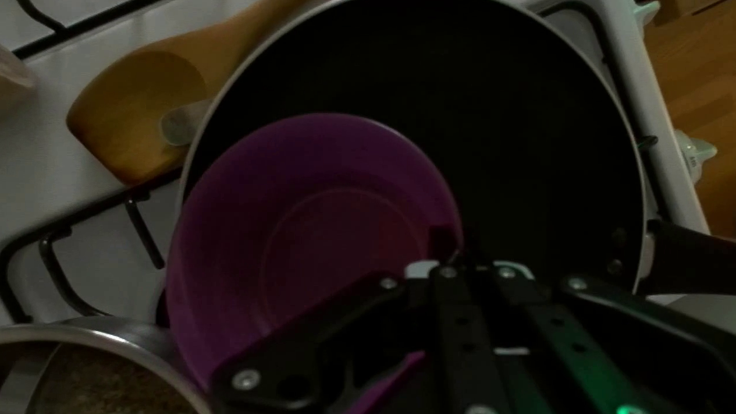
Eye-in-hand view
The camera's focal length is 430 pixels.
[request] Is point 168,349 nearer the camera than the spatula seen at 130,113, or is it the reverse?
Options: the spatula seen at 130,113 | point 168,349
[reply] point 168,349
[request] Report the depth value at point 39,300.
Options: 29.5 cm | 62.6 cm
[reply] 29.5 cm
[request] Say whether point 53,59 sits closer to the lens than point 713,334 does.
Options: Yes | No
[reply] No
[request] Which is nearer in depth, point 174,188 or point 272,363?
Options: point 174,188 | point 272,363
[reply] point 272,363
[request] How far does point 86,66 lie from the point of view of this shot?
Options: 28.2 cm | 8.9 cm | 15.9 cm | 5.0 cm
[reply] 28.2 cm
